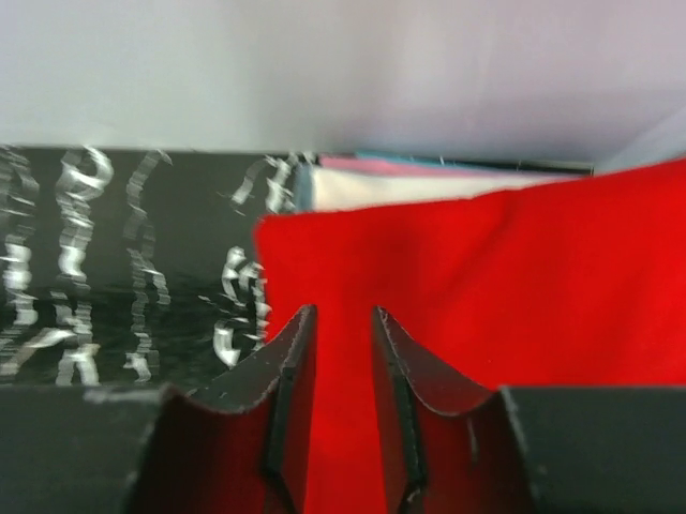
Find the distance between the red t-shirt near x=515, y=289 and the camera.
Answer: About 18.0 centimetres.
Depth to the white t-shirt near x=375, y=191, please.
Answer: About 20.6 centimetres.
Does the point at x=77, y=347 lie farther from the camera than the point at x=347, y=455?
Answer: Yes.
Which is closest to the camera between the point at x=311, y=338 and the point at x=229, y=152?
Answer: The point at x=311, y=338.
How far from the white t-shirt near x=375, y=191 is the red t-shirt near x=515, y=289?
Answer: About 7.9 centimetres.
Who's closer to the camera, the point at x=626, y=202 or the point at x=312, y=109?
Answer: The point at x=626, y=202.
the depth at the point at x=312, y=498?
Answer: About 17.5 centimetres.
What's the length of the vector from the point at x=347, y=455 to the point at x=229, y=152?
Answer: About 21.6 centimetres.
